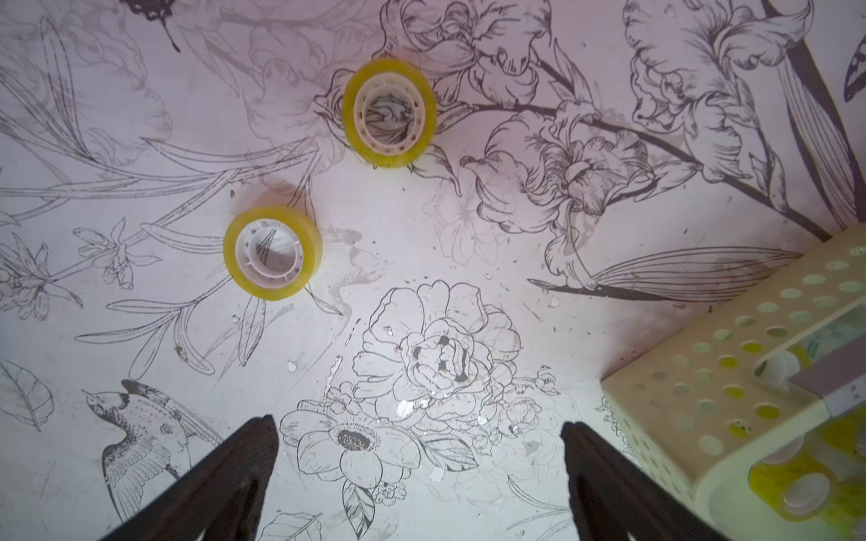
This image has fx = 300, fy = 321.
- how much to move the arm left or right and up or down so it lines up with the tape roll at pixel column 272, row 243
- left: 0.088 meters and up: 0.019 meters
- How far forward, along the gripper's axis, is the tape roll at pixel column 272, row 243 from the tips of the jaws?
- 0.103 meters
